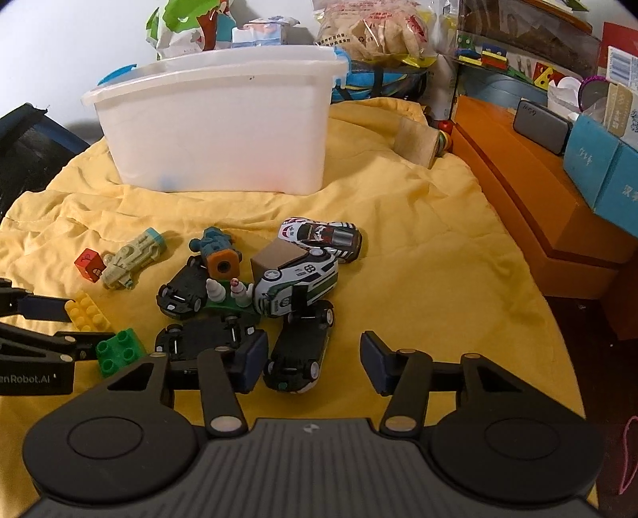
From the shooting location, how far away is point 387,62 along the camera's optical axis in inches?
17.92

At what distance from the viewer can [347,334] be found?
0.18 metres

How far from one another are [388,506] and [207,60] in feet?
1.51

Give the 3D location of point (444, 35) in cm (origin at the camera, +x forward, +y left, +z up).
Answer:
(46.7, -28.6, 52.0)

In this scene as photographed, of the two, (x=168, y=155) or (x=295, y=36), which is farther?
(x=295, y=36)

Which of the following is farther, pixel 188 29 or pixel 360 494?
pixel 188 29

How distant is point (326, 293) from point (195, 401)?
11.2 centimetres

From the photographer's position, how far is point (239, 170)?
0.28 metres

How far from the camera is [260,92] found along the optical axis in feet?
0.72

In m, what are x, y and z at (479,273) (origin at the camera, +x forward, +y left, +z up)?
(0.216, -0.132, -0.005)

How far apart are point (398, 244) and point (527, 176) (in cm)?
15.6

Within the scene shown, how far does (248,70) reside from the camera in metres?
0.20

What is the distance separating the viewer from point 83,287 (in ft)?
0.67

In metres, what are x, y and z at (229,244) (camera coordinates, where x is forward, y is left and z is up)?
(0.216, 0.064, 0.018)

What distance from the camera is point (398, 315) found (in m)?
0.19

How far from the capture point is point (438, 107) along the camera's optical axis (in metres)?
0.56

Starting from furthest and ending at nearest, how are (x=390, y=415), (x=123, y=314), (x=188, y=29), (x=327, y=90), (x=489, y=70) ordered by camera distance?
(x=188, y=29) → (x=489, y=70) → (x=327, y=90) → (x=123, y=314) → (x=390, y=415)

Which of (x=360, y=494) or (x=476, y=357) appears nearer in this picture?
(x=360, y=494)

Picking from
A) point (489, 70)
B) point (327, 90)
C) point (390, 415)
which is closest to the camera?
point (390, 415)

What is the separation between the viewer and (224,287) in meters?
0.19

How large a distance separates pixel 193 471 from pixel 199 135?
0.921ft

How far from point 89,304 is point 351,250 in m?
0.20

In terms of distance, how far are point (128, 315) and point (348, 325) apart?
0.530ft
